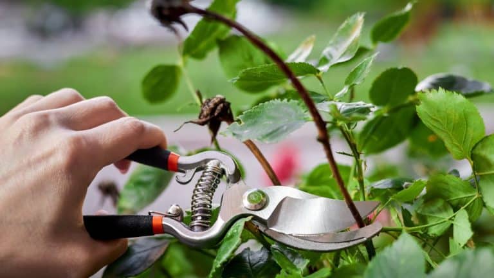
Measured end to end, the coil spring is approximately 1.7 inches.
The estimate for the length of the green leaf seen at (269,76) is 1.8 inches.
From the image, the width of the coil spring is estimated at 0.5 inches.
